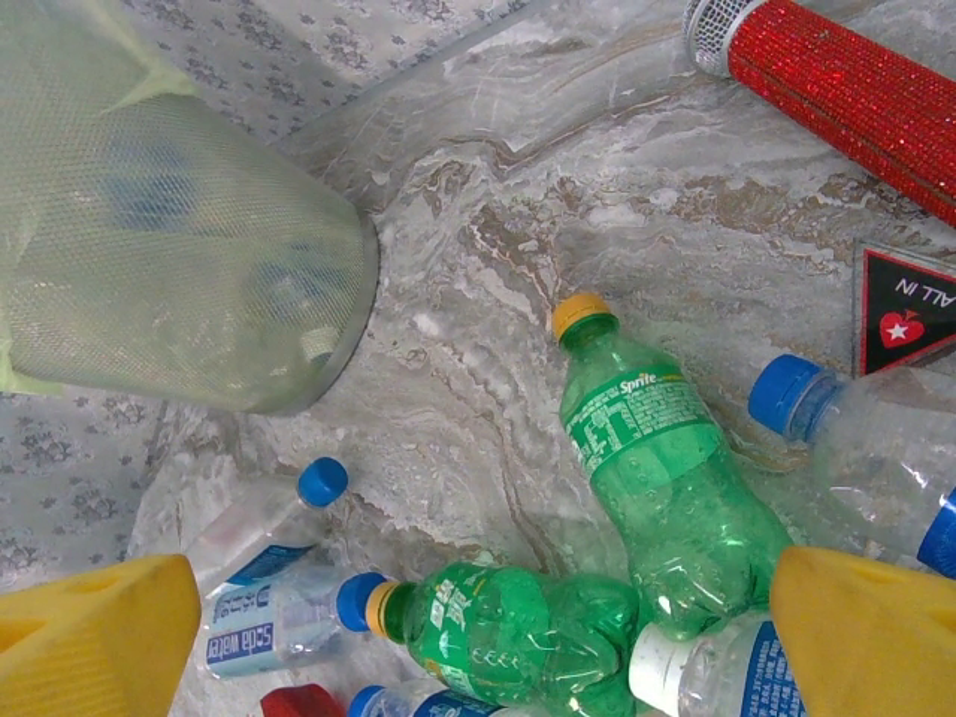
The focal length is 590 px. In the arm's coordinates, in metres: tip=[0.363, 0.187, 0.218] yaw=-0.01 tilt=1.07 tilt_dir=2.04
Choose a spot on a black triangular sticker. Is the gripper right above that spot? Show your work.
Black triangular sticker: pixel (904, 306)
Where the gripper would land: (807, 609)
Error right in the picture ≈ 0.065 m
Error up in the picture ≈ 0.109 m
Picture right, in the arm's axes = (cos(yaw), sin(yaw)) = (cos(-0.01), sin(-0.01)) = (1.000, -0.010)
Picture up, in the arm's axes = (-sin(yaw), cos(yaw)) = (0.010, 1.000)
Move = error right × picture right + error up × picture up = 0.065 × (1.000, -0.010) + 0.109 × (0.010, 1.000) = (0.066, 0.108) m
Goal = tip + move = (0.363, 0.187) + (0.066, 0.108) = (0.429, 0.295) m
Distance to move = √(0.066² + 0.108²) = 0.127 m
Lined up (within 0.02 m)? 0.127 ≥ 0.02, so no
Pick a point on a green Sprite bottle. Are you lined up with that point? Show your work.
Green Sprite bottle: pixel (705, 544)
Where the gripper would land: (807, 609)
Error right in the picture ≈ -0.014 m
Error up in the picture ≈ 0.021 m
Picture right, in the arm's axes = (cos(yaw), sin(yaw)) = (cos(-0.01), sin(-0.01)) = (1.000, -0.010)
Picture up, in the arm's axes = (-sin(yaw), cos(yaw)) = (0.010, 1.000)
Move = error right × picture right + error up × picture up = -0.014 × (1.000, -0.010) + 0.021 × (0.010, 1.000) = (-0.014, 0.021) m
Goal = tip + move = (0.363, 0.187) + (-0.014, 0.021) = (0.349, 0.208) m
Distance to move = √((-0.014)² + 0.021²) = 0.025 m
Lined up (within 0.02 m)? 0.025 ≥ 0.02, so no
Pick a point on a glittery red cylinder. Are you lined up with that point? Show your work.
Glittery red cylinder: pixel (864, 97)
Where the gripper would land: (807, 609)
Error right in the picture ≈ 0.077 m
Error up in the picture ≈ 0.186 m
Picture right, in the arm's axes = (cos(yaw), sin(yaw)) = (cos(-0.01), sin(-0.01)) = (1.000, -0.010)
Picture up, in the arm's axes = (-sin(yaw), cos(yaw)) = (0.010, 1.000)
Move = error right × picture right + error up × picture up = 0.077 × (1.000, -0.010) + 0.186 × (0.010, 1.000) = (0.079, 0.185) m
Goal = tip + move = (0.363, 0.187) + (0.079, 0.185) = (0.442, 0.372) m
Distance to move = √(0.079² + 0.185²) = 0.201 m
Lined up (within 0.02 m)? 0.201 ≥ 0.02, so no
